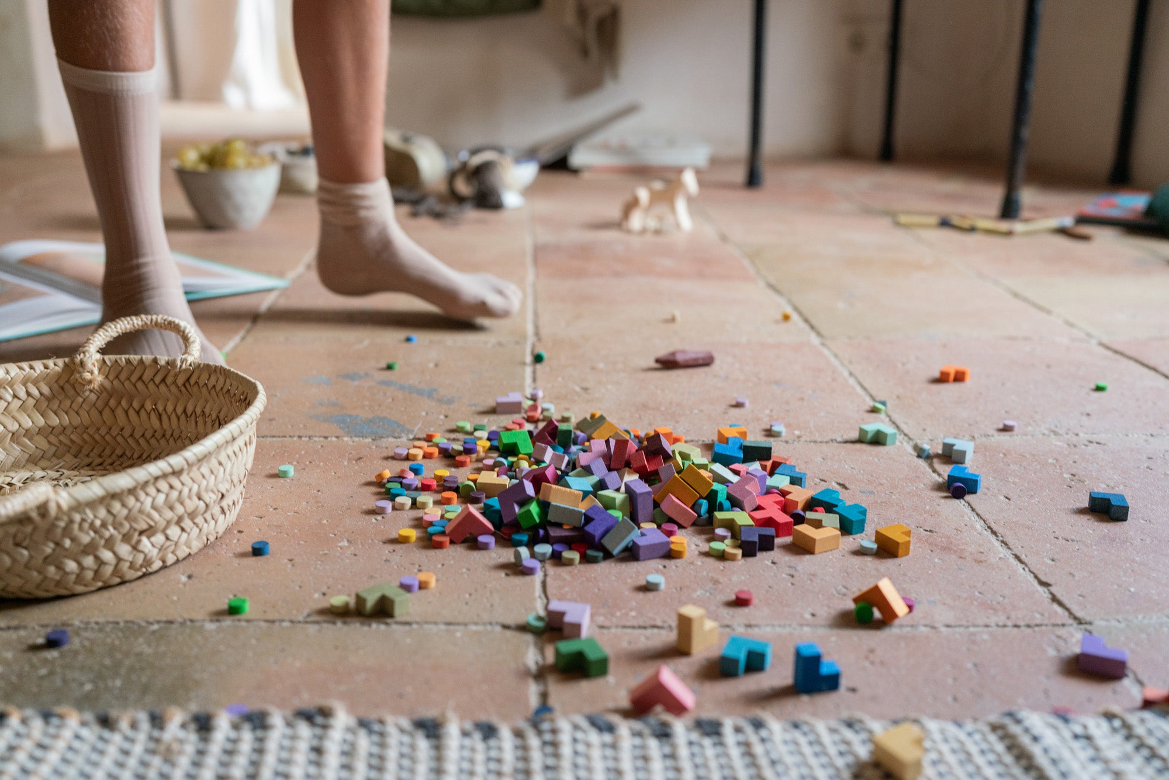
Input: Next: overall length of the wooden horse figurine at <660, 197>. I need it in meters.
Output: About 0.10 metres.
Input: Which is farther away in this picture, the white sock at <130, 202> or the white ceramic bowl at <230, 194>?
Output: The white ceramic bowl.
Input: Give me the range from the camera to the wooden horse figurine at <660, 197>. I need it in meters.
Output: About 1.87 metres.
